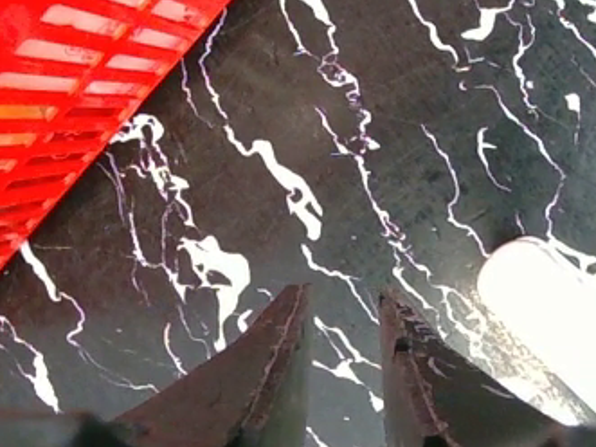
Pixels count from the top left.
Prompt: Range to the point at 393,249? Answer in centimetres. Number only.
Response: 30.2

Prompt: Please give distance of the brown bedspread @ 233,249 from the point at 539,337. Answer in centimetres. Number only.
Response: not found

Prompt: dist the point at 101,36 to the point at 285,220? Answer in centimetres. Number only.
Response: 11.2

Prompt: Where in the image can you see the white bar?
Response: 593,350

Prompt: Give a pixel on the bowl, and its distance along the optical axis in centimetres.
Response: bowl not visible

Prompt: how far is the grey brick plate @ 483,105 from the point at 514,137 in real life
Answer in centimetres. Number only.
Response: can't see any grey brick plate

